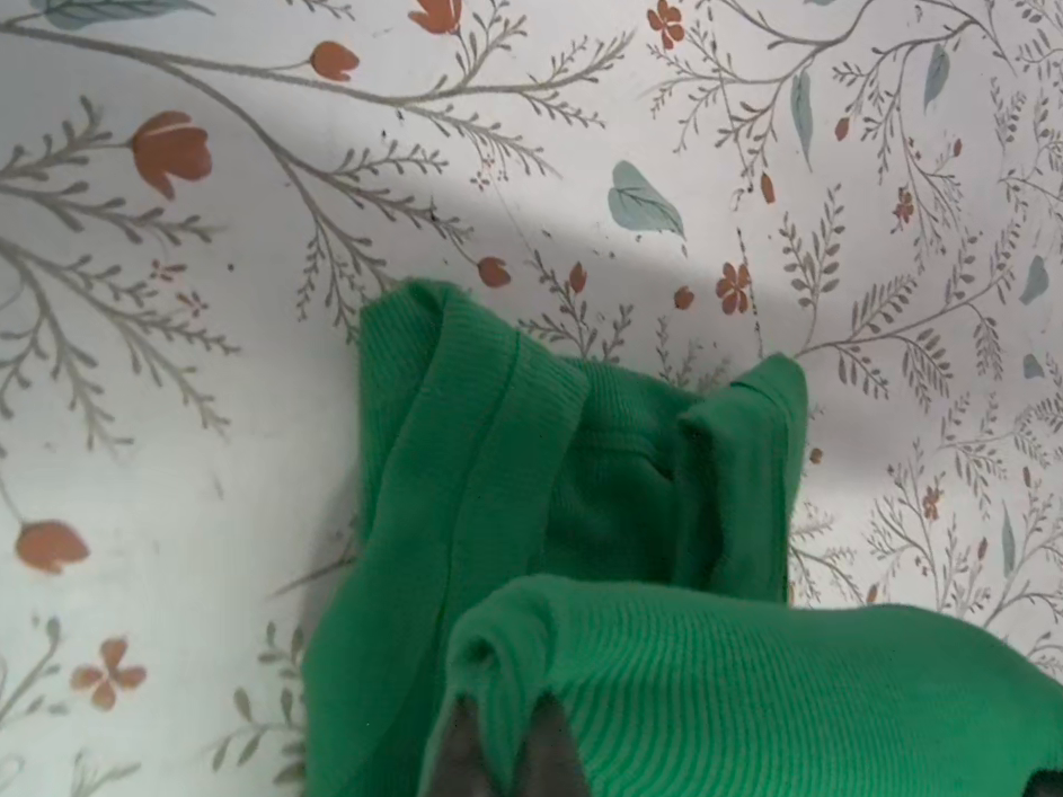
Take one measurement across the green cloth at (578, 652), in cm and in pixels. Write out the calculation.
Actual size: about 15.3 cm
Endpoints: (316, 633), (1061, 688)
Apparent size = sqrt((1061 - 316)^2 + (688 - 633)^2) = 747 px
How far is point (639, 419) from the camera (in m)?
0.209
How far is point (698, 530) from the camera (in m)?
0.205
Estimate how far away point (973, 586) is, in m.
0.326
